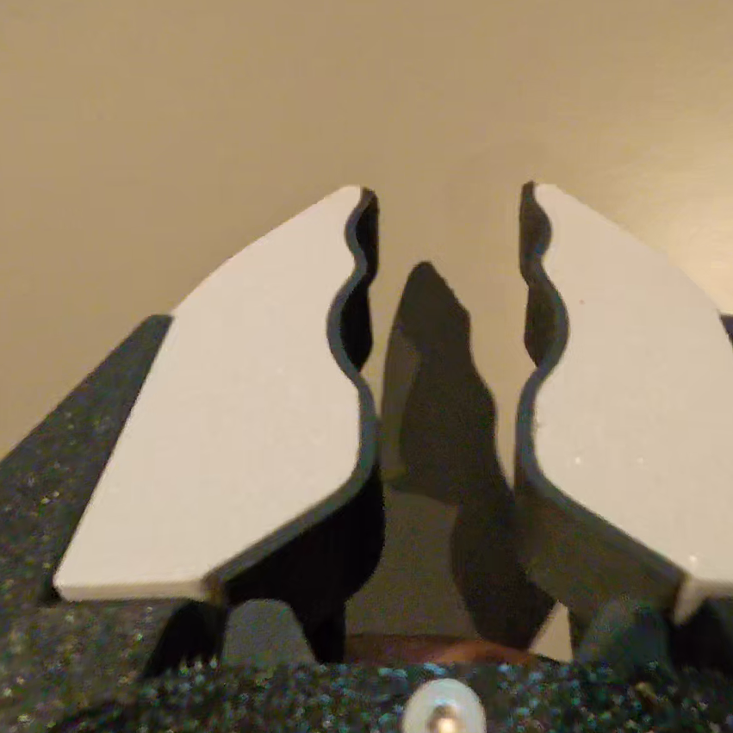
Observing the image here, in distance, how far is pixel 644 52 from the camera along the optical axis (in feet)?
0.47

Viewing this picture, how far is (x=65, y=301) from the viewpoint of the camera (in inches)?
8.87

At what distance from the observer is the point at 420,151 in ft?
0.56

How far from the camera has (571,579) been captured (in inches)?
2.92

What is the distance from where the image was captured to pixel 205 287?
0.342 feet

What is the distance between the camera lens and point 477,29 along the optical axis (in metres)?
0.17

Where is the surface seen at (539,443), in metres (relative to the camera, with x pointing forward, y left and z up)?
(0.076, -0.019, -0.008)

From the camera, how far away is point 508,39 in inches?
6.36

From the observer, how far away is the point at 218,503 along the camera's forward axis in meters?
0.07

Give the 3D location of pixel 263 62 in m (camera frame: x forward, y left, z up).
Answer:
(0.203, 0.031, 0.093)

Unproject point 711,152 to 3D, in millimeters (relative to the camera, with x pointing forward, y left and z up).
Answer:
(133, -73, 45)

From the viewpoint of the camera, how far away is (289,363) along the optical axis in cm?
9.0
